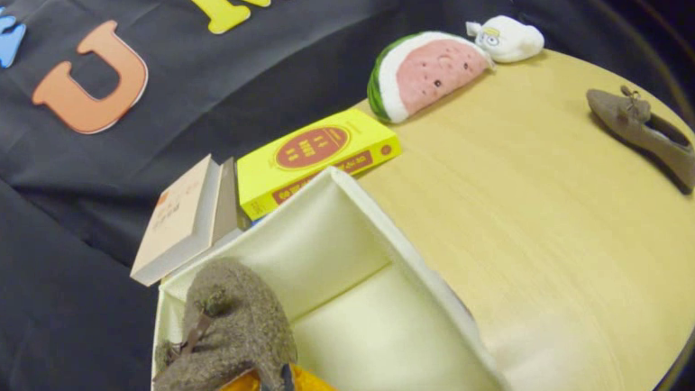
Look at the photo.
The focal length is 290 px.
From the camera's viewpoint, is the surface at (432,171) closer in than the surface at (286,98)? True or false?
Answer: true
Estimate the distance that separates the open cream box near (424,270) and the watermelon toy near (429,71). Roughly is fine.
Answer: That's roughly 482 millimetres.
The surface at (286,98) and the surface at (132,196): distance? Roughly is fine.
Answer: Just about 549 millimetres.
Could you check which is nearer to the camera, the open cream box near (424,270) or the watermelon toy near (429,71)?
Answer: It looks like the open cream box is nearer.
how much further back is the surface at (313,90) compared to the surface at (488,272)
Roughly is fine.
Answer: About 468 millimetres.
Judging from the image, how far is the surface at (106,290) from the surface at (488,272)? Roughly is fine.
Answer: Straight line: 990 millimetres.
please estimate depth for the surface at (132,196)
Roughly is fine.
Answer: The surface at (132,196) sits about 680 millimetres away.
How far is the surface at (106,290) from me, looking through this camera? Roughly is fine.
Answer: Close to 625 millimetres.
